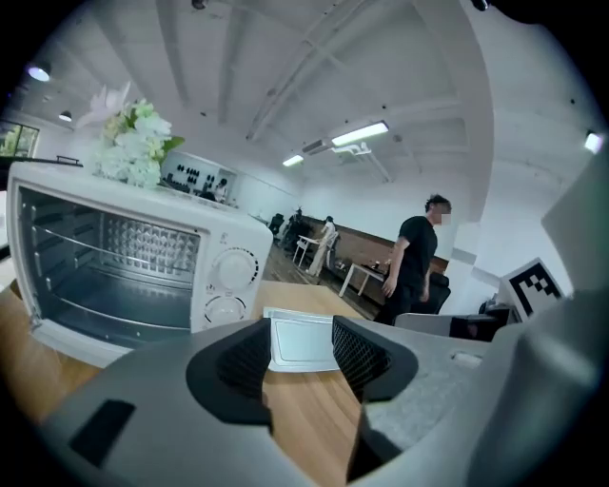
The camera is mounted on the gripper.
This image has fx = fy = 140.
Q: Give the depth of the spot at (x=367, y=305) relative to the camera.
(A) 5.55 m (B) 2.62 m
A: (B)
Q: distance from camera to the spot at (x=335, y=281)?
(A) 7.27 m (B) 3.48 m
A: (B)
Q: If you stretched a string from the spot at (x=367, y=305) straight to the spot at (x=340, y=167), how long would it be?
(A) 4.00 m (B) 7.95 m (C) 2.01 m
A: (A)
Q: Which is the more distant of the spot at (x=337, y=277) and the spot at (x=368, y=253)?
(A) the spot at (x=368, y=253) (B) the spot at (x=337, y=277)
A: (B)
